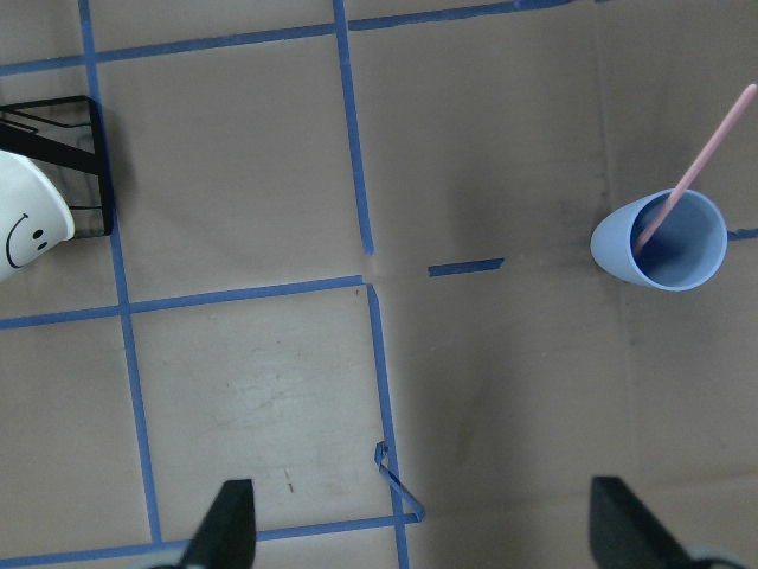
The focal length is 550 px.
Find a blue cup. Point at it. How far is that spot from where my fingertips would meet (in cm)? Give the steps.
Where the fingertips would meet: at (424, 483), depth ~ 16.0 cm
Blue cup: at (685, 251), depth ~ 46.1 cm
Ahead = object depth - fingertip depth = 46.1 - 16.0 = 30.1 cm
Right of the fingertips ~ 24.2 cm
Down from the fingertips ~ -8.5 cm
Distance = sqrt(ahead**2 + right**2 + down**2) = sqrt(30.1**2 + 24.2**2 + (-8.5)**2) = 39.5 cm
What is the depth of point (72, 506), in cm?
53.8
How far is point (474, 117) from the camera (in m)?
0.519
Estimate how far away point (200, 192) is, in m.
0.523
